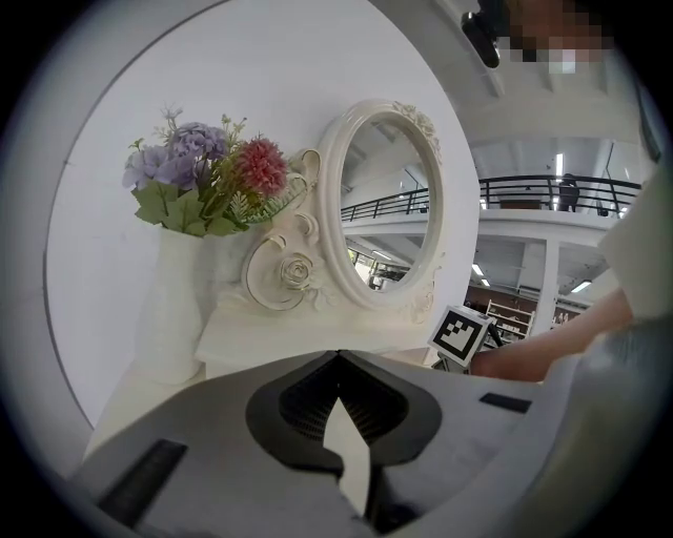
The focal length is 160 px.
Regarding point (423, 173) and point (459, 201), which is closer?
point (423, 173)

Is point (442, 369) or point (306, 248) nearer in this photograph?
point (442, 369)

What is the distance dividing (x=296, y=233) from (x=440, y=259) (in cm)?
56.7

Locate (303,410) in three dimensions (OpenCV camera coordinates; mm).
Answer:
(-17, 73, 65)

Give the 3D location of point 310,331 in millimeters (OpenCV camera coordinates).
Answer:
(-52, 122, 298)

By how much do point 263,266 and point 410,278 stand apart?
1.542 ft

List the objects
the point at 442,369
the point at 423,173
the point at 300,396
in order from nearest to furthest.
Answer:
the point at 300,396
the point at 442,369
the point at 423,173

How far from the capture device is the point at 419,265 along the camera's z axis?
0.551m

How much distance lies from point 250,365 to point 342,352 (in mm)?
116

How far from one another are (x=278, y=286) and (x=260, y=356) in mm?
137

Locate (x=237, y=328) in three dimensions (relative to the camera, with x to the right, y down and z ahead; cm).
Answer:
(-15.1, 8.9, 20.8)

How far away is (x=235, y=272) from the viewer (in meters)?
0.267

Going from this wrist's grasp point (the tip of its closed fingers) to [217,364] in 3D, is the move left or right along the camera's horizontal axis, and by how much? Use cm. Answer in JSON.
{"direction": "left", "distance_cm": 14.6}

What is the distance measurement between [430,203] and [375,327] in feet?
1.775

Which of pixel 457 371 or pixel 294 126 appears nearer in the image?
pixel 457 371

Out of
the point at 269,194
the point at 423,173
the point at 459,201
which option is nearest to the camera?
the point at 269,194

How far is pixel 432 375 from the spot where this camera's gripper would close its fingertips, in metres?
0.061

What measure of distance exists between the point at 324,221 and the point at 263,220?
0.492ft

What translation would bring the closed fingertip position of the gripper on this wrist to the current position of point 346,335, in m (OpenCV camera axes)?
(0.012, 0.090, 0.218)

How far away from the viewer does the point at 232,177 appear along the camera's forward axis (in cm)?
12.5

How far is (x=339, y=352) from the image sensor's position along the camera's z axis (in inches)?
3.92

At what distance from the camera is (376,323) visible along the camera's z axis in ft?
1.454

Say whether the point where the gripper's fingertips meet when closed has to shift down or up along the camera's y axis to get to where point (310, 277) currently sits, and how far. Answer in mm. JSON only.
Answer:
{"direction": "up", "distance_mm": 37}

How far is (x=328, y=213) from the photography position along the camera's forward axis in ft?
0.969

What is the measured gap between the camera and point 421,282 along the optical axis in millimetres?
514

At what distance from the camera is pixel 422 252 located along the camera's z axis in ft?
1.866

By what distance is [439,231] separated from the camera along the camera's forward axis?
54.8cm
